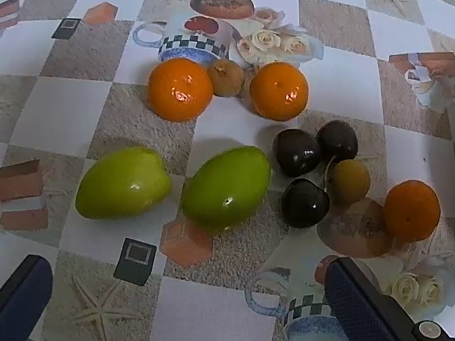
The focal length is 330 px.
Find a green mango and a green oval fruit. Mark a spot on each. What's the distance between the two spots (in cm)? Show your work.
Green mango: pixel (130, 181), depth ≈ 16.6 cm
Green oval fruit: pixel (229, 186), depth ≈ 16.2 cm
Difference in the image plane ≈ 4.9 cm
Depth difference = 16.6 − 16.2 = 0.4 cm
Straight-line distance = √(difference in the image plane² + depth difference²) = √(4.9² + 0.4²) = 4.9 cm
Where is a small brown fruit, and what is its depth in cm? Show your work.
Position in the image: (226, 76)
Edge pixels: (221, 59), (233, 95)
Size in pixels = √((233 − 221)² + (95 − 59)²) = 38 px
Physical size ≈ 2.5 cm
Distance from the camera = focal length × physical size ÷ size in pixels = 330 × 2.5 ÷ 38 = 21.7 cm
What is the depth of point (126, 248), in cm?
18.4
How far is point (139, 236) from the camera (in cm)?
18.7
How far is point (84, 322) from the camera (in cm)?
16.9
